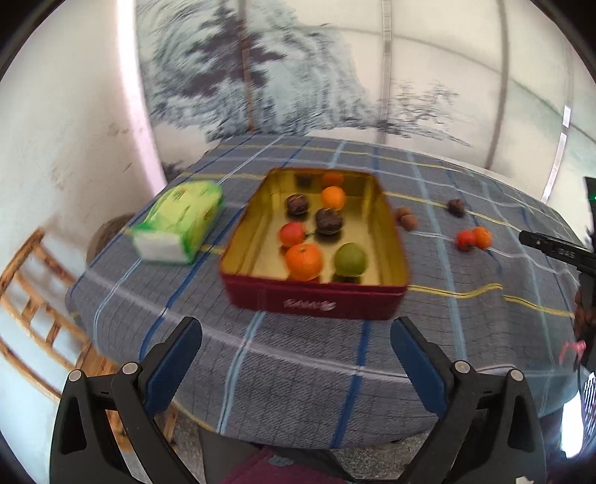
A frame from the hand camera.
> If the dark brown fruit located at (x=330, y=222) were nudged slightly to the right from the camera's view, would the dark brown fruit located at (x=330, y=222) and the green tissue pack end up further apart or closer together? Return JSON.
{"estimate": "further apart"}
> Would pulling the green tissue pack to the left bring it closer to the centre of the photo? Return JSON.
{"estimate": "no"}
> Should the robot plan a narrower path for the green fruit located at (x=350, y=259) than for the green tissue pack? Return JSON.
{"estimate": "yes"}
> If you could just squeeze the green tissue pack through an opening, would the green fruit located at (x=350, y=259) make it through that same opening? Return JSON.
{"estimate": "yes"}
